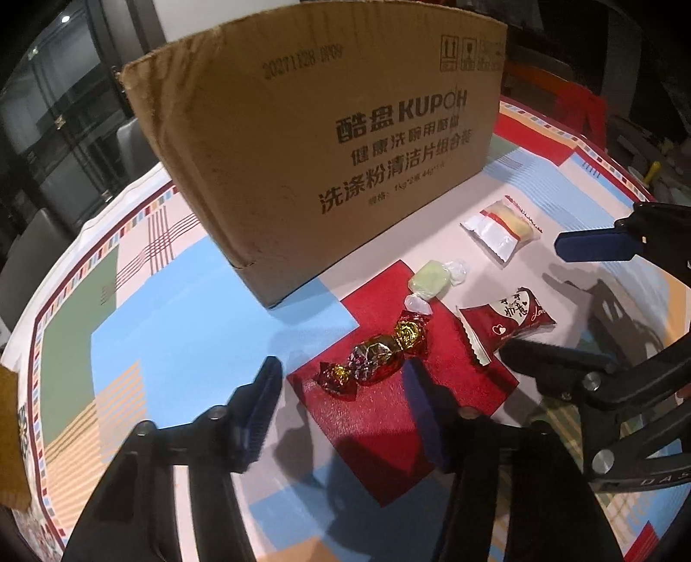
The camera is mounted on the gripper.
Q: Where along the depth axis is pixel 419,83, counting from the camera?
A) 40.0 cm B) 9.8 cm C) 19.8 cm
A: B) 9.8 cm
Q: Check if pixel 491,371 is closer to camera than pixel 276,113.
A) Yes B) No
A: B) No
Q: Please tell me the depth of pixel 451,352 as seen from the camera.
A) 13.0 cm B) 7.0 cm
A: A) 13.0 cm
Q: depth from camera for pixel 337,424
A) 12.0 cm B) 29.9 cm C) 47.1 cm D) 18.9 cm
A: A) 12.0 cm
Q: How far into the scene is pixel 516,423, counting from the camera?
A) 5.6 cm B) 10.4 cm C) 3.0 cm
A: B) 10.4 cm
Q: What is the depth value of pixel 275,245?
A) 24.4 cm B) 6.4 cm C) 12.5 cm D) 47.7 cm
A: C) 12.5 cm
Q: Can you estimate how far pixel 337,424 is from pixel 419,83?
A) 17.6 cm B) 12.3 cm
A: A) 17.6 cm
